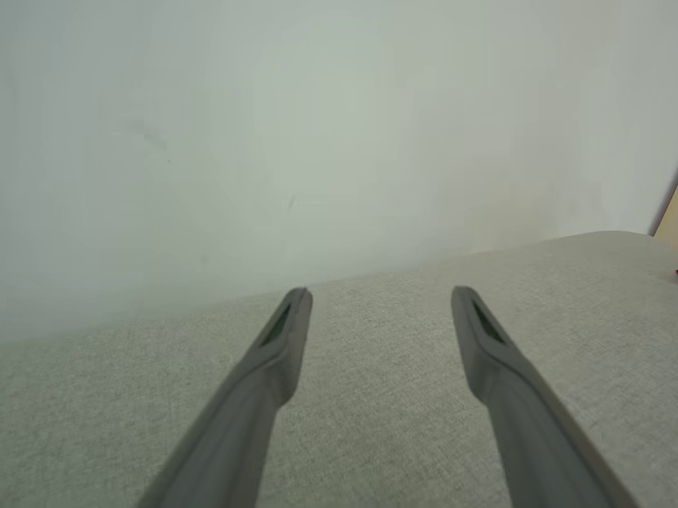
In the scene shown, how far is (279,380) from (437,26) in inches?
22.87

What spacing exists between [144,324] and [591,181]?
89.8 cm

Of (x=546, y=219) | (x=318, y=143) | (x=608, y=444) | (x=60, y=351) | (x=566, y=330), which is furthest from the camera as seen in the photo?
(x=546, y=219)

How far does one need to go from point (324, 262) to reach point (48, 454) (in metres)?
0.457

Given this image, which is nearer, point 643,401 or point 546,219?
point 643,401

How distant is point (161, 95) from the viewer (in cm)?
40.0

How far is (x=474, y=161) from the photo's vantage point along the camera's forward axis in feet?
2.083

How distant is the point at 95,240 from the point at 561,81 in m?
0.795

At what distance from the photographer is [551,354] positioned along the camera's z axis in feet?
0.643

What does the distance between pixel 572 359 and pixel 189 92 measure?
447 mm

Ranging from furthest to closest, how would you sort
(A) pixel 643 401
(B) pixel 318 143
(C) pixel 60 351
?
(B) pixel 318 143 → (C) pixel 60 351 → (A) pixel 643 401

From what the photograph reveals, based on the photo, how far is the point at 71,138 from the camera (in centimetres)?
38.1

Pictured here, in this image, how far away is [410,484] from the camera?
0.120 m

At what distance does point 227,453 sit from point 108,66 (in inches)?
17.22

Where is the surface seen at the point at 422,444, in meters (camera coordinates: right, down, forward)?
(0.034, 0.079, 0.136)

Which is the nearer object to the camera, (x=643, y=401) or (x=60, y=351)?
(x=643, y=401)

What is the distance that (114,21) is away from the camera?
1.183ft

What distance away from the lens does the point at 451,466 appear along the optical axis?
12.7 centimetres

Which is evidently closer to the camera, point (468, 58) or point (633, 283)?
point (633, 283)

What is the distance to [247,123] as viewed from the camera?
0.448 metres

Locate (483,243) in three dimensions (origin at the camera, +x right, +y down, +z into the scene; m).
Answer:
(0.314, -0.023, 0.735)

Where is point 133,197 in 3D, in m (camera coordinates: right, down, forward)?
(-0.235, -0.064, 0.425)

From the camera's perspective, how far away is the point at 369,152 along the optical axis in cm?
53.5
